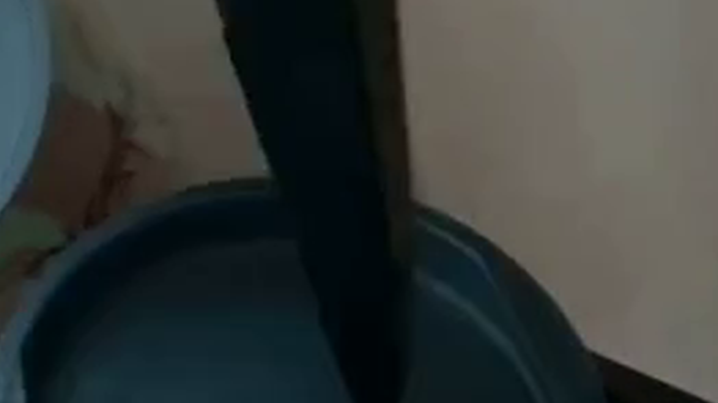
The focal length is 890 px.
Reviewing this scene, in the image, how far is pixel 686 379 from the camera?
296 mm

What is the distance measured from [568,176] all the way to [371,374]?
0.239 m

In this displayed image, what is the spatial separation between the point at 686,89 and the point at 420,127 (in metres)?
0.087

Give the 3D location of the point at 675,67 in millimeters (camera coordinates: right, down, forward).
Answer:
(104, -45, 319)

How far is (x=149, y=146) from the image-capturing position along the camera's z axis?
17.8 centimetres

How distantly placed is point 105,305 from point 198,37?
0.324 ft

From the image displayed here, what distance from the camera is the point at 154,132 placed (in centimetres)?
17.9

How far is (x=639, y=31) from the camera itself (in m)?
0.323

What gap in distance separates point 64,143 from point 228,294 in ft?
0.182

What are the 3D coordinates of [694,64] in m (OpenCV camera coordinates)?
(0.110, -0.045, 0.319)

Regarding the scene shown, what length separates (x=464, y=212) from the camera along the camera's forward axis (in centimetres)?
31.5

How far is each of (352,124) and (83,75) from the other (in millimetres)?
89

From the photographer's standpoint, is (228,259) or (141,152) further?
(141,152)

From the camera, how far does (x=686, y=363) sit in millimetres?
297

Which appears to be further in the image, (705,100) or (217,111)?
(705,100)

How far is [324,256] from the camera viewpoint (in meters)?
0.077

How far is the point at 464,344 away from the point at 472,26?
24.3 cm

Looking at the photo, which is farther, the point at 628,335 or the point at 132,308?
the point at 628,335

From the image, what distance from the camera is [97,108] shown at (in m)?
0.151

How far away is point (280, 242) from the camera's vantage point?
10.1 centimetres

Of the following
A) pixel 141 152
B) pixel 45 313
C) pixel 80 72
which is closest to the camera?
pixel 45 313

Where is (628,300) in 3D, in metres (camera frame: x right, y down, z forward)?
(0.085, 0.032, 0.303)

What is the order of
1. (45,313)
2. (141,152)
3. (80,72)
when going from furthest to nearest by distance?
(141,152)
(80,72)
(45,313)
